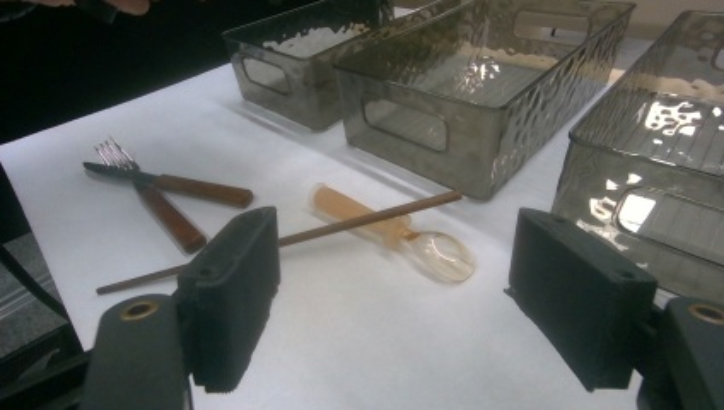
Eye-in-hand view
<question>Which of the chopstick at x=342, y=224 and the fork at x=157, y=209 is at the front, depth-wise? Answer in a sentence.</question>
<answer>For the chopstick at x=342, y=224 versus the fork at x=157, y=209, closer to the camera is the chopstick.</answer>
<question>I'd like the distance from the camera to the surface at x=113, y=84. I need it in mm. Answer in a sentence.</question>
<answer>As far as I can tell, the surface at x=113, y=84 is 734 mm from the camera.</answer>
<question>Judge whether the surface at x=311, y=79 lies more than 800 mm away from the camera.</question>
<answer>no</answer>
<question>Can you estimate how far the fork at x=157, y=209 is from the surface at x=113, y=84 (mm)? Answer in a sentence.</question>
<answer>The real-world distance between the surface at x=113, y=84 and the fork at x=157, y=209 is approximately 599 mm.</answer>
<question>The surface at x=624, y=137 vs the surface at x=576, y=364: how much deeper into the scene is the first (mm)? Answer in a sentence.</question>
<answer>Behind the surface at x=576, y=364, at a greater camera distance, sits the surface at x=624, y=137, by 236 mm.</answer>
